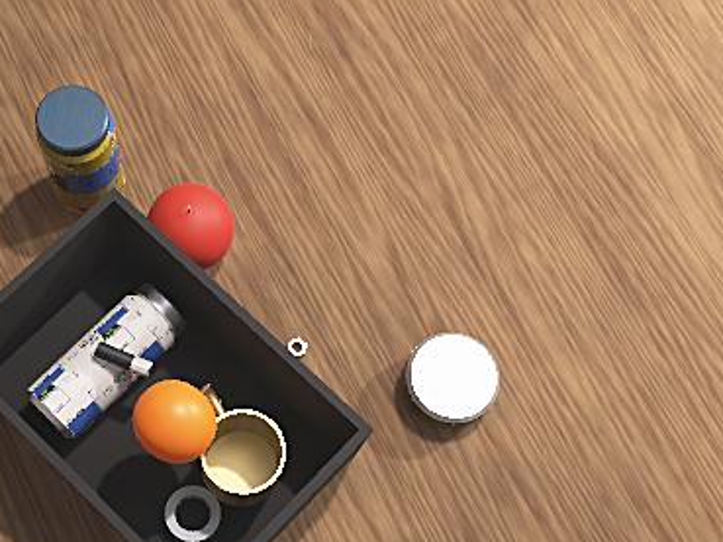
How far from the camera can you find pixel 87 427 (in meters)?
0.905

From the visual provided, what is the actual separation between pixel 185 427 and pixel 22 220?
0.317 metres

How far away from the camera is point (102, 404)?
89.8cm

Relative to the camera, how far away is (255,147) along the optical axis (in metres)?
1.049

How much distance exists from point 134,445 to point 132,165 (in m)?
0.279

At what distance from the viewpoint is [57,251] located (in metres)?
0.862

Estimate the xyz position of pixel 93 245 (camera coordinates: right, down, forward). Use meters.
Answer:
(-0.237, -0.023, 0.917)

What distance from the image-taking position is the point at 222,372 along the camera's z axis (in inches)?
37.97

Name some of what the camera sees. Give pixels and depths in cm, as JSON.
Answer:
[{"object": "jar", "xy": [79, 147], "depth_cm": 87.4}, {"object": "can", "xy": [449, 380], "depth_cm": 95.7}, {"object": "mug", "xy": [241, 454], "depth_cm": 93.7}, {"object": "battery", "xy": [124, 359], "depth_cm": 88.1}]

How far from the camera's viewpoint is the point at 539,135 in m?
1.093

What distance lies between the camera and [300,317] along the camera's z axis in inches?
39.20

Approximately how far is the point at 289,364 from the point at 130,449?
0.185 metres

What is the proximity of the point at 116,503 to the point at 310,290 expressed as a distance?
271 mm

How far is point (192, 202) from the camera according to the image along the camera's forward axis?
0.941 m

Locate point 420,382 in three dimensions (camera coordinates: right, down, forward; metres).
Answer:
(0.052, 0.101, 0.953)
